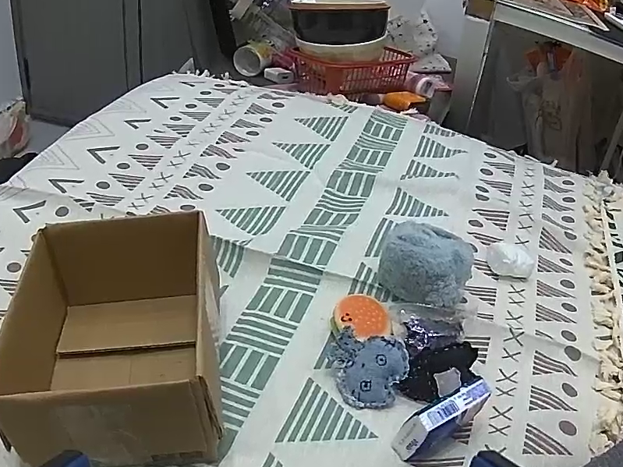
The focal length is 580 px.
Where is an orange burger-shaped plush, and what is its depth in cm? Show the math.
Position in the image: (361, 314)
Opposite edges: (333, 316), (389, 316)
Span in pixels = 389 - 333 = 56 px
Physical span ~ 4.9 cm
Distance = focal length * physical span / span in pixels = 580 * 4.9 / 56 = 50.8 cm
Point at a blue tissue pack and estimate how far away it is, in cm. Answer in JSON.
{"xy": [441, 418], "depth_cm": 39.9}
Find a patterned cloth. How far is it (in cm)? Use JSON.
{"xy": [289, 172], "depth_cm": 71.1}
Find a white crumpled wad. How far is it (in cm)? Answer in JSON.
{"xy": [511, 260], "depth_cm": 57.4}
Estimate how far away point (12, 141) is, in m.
1.551
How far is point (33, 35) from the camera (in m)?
1.566
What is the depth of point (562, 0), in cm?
77.0
